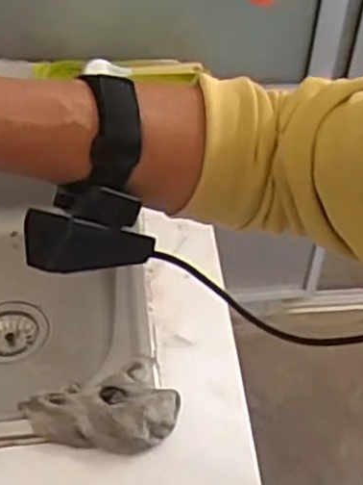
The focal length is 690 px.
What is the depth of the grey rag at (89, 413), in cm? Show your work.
Edge pixels: (43, 438), (178, 392)
True span ≈ 14.9 cm
Span in the image = √((178 − 43)² + (438 − 392)²) = 143 px
Depth = focal length × true span / span in the image = 690 × 14.9 / 143 = 71.9 cm
